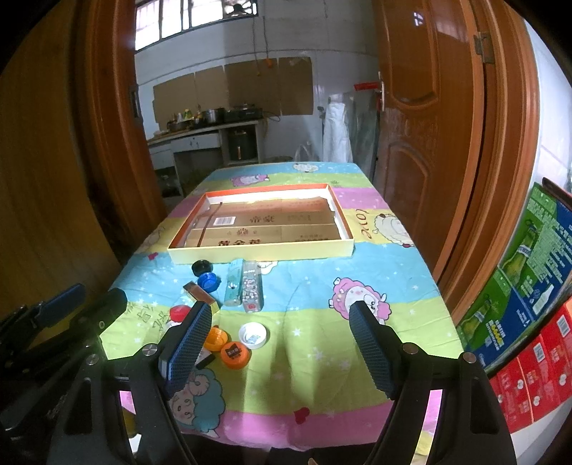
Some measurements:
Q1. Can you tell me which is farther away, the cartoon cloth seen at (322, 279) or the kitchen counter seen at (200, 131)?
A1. The kitchen counter is the more distant one.

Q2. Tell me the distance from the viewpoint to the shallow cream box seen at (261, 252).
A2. Depth: 33.0 cm.

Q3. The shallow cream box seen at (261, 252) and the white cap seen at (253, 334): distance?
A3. Estimated: 13.4 cm.

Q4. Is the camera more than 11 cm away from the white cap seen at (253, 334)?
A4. Yes

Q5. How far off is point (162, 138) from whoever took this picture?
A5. Close to 165.7 cm.

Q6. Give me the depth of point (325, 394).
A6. About 17.5 cm.

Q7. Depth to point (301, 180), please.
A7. The depth is 60.5 cm.

